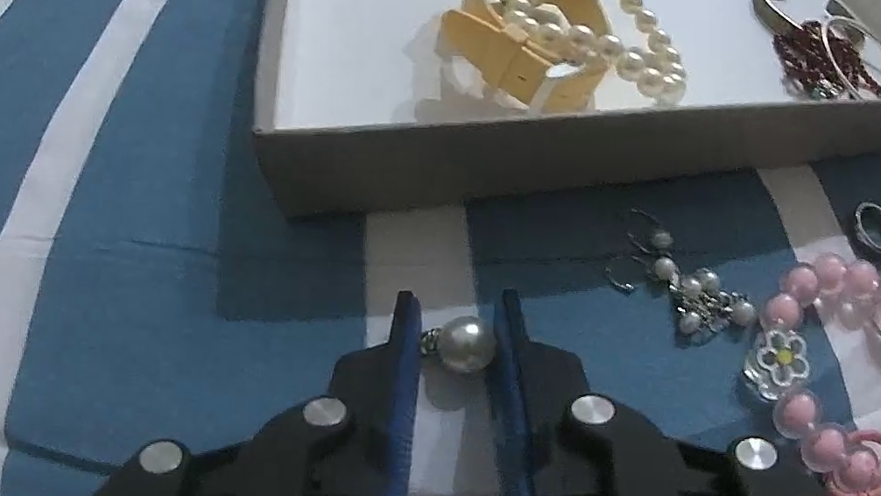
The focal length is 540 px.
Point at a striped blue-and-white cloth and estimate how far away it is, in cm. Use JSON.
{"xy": [33, 261], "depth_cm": 12.8}
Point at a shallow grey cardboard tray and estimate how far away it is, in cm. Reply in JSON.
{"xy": [360, 166], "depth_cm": 12.9}
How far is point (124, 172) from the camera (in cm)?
15.2
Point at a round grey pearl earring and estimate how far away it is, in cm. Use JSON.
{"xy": [467, 343], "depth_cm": 11.6}
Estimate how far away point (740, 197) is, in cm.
15.7
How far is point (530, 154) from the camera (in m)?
0.14
